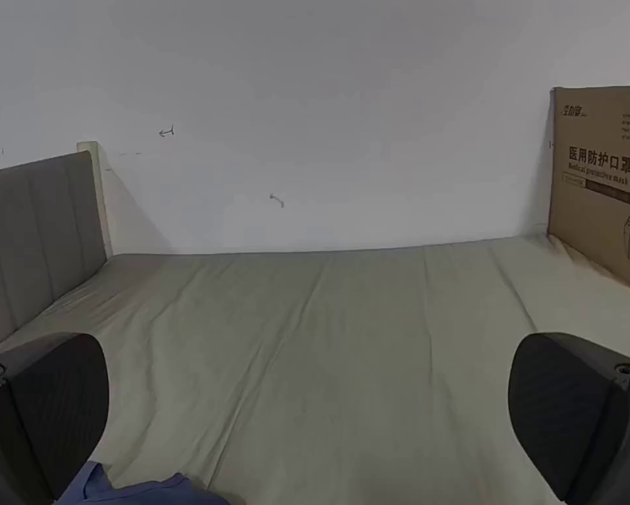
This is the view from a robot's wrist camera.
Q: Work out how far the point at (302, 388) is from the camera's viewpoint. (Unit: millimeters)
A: I'd estimate 583 mm.
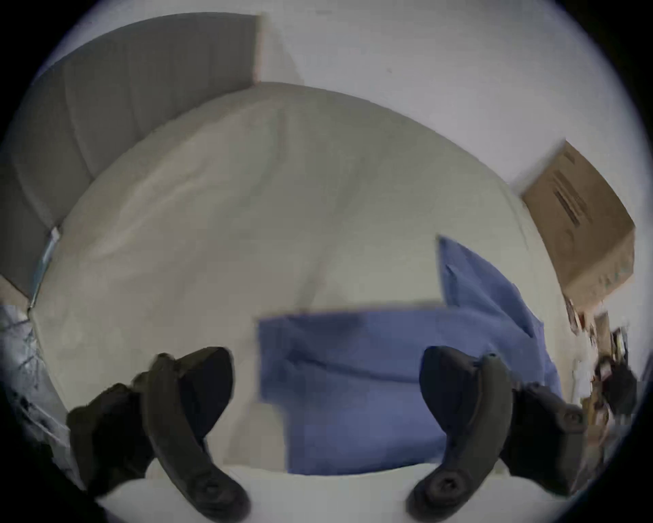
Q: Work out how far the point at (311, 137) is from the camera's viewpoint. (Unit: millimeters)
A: I'd estimate 337 mm.
